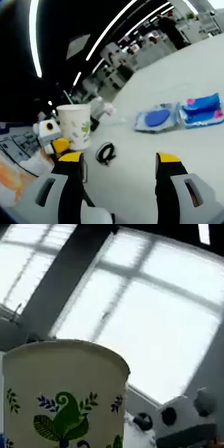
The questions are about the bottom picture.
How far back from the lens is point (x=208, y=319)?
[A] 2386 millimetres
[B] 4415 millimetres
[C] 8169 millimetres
[A]
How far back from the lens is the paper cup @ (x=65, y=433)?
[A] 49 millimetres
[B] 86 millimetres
[B]
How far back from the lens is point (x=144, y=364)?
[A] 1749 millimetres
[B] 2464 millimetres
[B]
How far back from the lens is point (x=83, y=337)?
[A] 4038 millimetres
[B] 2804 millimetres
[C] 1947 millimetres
[B]
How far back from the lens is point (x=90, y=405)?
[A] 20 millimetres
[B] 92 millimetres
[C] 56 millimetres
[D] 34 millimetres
[B]
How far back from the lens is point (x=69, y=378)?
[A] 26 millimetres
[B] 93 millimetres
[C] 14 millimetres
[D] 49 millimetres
[B]
